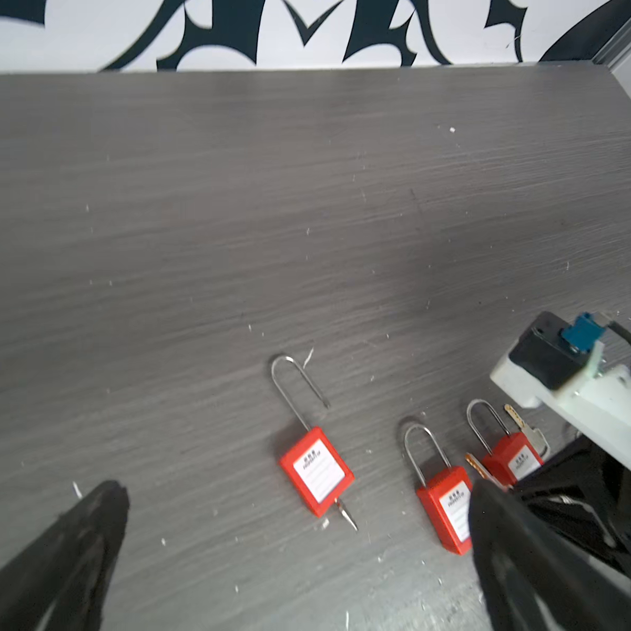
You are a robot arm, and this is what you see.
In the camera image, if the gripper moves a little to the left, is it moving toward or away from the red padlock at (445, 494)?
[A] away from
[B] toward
A
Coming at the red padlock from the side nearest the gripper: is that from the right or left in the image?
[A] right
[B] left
B
